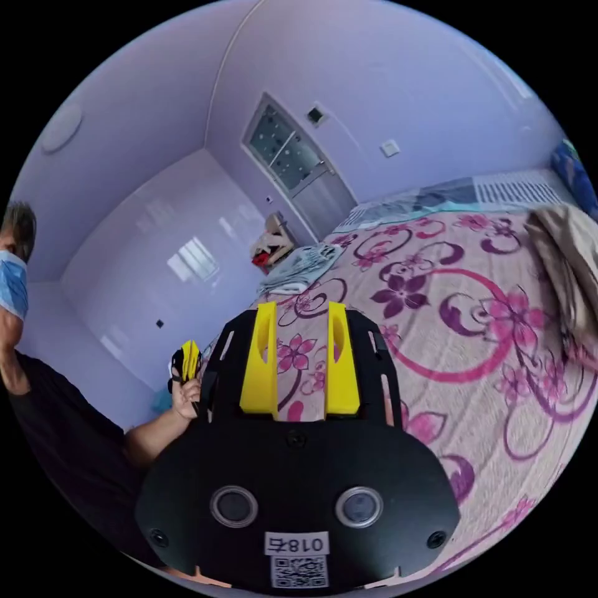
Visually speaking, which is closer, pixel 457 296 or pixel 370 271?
pixel 457 296

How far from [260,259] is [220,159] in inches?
71.96

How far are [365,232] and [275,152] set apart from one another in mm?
1566

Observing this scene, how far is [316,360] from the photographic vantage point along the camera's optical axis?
1.290ft

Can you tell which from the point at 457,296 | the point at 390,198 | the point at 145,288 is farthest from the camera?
the point at 145,288

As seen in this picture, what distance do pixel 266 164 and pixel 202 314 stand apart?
2.274 metres

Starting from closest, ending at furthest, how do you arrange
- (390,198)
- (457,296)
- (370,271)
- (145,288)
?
(457,296) → (370,271) → (390,198) → (145,288)

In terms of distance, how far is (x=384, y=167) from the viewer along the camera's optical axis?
3.131 ft

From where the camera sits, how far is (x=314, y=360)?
396 millimetres

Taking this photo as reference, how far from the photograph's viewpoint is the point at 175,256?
212.5 centimetres

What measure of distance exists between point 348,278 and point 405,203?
2.334ft

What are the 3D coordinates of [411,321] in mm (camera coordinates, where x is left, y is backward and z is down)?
(-224, -315, 32)

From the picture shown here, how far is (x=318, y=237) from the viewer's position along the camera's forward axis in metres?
2.185

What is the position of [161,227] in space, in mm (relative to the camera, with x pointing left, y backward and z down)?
(2070, -1942, -1152)

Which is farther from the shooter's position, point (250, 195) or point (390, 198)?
point (250, 195)

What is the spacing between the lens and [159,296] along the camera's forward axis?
6.796ft

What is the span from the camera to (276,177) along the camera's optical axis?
5.892 feet

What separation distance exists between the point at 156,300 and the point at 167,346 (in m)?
0.726

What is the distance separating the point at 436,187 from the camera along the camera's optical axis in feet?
2.301

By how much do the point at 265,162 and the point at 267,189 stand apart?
37.6 cm

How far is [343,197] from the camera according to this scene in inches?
57.37

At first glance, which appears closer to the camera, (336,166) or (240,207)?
(336,166)

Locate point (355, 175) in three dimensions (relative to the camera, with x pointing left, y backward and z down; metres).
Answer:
(-0.451, -1.177, -1.075)
